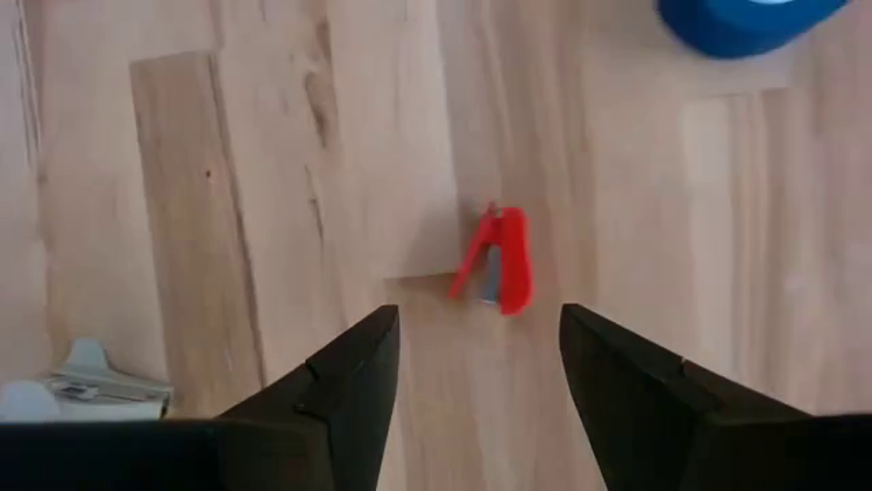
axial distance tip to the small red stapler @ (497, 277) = 5.6 cm.
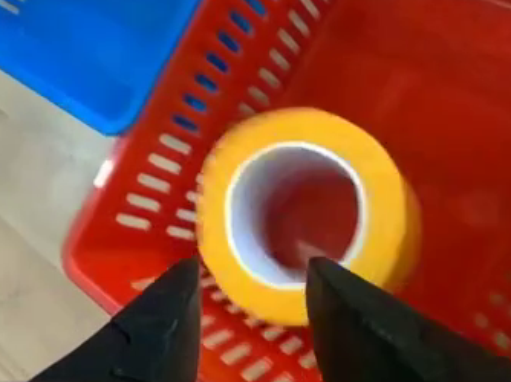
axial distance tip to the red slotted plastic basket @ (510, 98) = 5.5 cm.
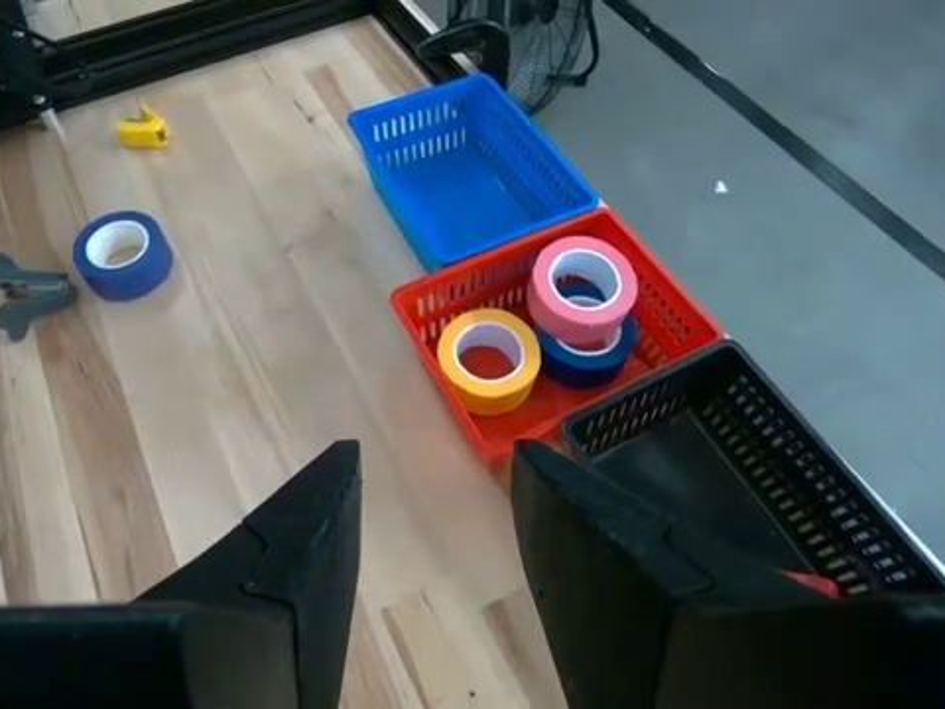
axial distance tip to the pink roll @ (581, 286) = 29.3 cm.
